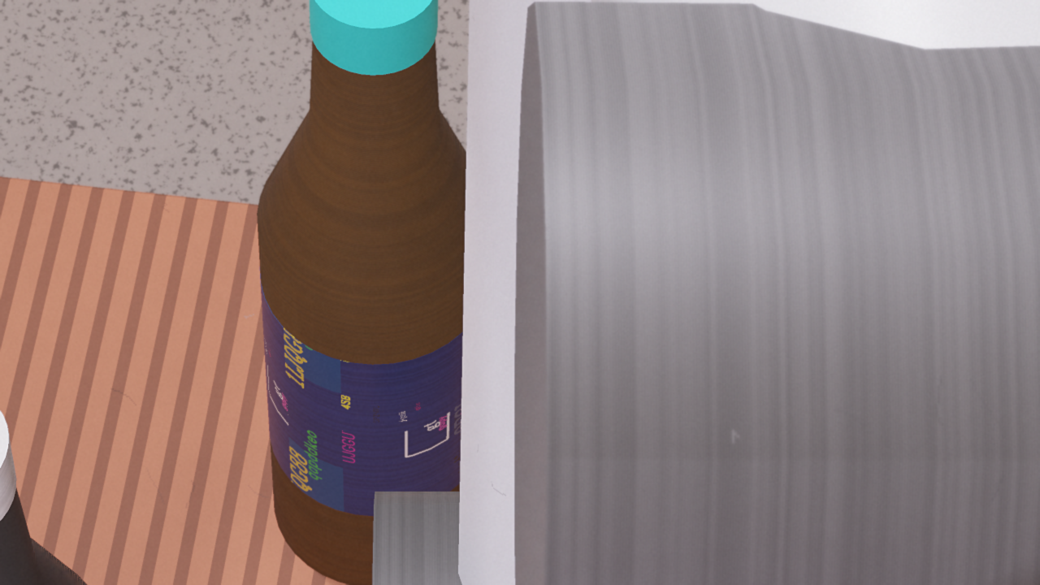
nearest pick (the surface at [307, 220], the surface at [506, 488])	surface at [506, 488]
range to the bottle @ [363, 284] (mm)	798
farther one between the surface at [1011, 571] and the surface at [51, 84]	surface at [51, 84]
line length the surface at [307, 220] to the bottle @ [363, 284] (mm)	21
